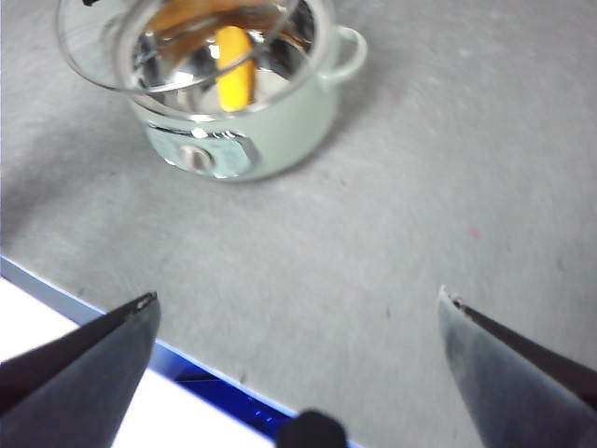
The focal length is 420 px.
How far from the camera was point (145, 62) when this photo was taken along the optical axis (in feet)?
1.621

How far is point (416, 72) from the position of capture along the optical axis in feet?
1.849

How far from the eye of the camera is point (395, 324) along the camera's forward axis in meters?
0.432

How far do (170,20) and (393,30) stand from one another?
0.993 feet

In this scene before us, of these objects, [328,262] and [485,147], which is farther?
[485,147]

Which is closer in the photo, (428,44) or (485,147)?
(485,147)

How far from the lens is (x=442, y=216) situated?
1.562 feet

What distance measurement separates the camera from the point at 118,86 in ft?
1.506

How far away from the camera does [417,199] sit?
48.8 cm

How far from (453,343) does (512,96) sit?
0.500 m

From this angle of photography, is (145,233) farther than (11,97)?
No

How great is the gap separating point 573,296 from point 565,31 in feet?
1.214

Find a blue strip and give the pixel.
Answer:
[187,369]

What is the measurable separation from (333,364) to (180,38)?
42.6 centimetres

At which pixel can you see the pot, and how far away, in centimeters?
(270, 122), 42.6 centimeters

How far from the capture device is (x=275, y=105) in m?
0.409

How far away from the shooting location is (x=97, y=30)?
2.171ft

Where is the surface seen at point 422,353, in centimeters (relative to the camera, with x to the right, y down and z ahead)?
(11.5, 13.0, 41.8)

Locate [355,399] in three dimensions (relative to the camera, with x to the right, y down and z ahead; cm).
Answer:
(4.8, 17.0, 40.7)

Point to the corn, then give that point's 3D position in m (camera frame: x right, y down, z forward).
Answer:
(233, 80), at (-0.084, -0.165, 0.490)

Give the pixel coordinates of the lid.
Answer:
(93, 46)
